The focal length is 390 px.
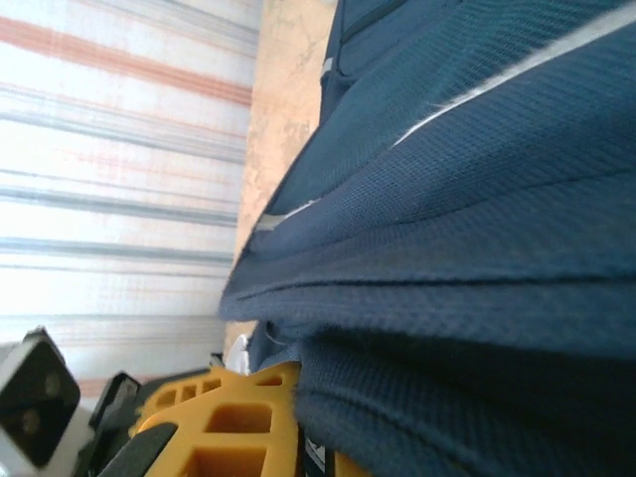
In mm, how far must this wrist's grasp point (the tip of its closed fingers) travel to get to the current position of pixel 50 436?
152

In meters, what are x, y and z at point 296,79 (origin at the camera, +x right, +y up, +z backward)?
(-0.024, 0.198, -0.496)

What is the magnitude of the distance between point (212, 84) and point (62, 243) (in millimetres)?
348

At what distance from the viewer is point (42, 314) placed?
1.915 ft

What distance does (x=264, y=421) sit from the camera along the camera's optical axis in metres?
0.071

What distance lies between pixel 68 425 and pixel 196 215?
51.2 cm

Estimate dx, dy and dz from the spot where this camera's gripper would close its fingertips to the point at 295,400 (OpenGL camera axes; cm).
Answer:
(-0.4, 0.4, 2.4)

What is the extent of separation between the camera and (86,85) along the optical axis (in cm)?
57.9

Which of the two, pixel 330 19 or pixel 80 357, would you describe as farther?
pixel 80 357

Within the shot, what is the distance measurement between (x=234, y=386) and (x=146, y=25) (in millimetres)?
686

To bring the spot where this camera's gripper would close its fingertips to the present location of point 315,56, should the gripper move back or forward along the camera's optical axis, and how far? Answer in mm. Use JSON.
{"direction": "forward", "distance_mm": 362}

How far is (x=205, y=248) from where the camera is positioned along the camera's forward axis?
2.266 feet

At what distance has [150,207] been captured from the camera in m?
0.640

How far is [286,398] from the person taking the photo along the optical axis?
0.071 metres

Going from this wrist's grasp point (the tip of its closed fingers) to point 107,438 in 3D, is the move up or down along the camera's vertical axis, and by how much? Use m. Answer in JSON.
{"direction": "down", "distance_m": 0.066}

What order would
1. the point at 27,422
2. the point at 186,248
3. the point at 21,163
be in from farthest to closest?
the point at 186,248
the point at 21,163
the point at 27,422

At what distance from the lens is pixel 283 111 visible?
1.714 feet

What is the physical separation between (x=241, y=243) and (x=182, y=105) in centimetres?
25.2

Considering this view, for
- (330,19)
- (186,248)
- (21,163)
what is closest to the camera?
(330,19)

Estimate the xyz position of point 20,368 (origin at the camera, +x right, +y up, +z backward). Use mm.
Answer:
(-124, -55, -162)

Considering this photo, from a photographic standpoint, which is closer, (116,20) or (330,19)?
(330,19)

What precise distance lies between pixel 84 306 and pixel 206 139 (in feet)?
1.090

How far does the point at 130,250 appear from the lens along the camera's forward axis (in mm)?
632

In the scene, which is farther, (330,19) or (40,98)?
(40,98)

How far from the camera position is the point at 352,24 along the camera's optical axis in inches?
10.68

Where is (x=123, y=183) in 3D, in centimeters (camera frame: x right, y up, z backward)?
(-30.4, 8.4, -61.7)

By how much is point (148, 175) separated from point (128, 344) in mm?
282
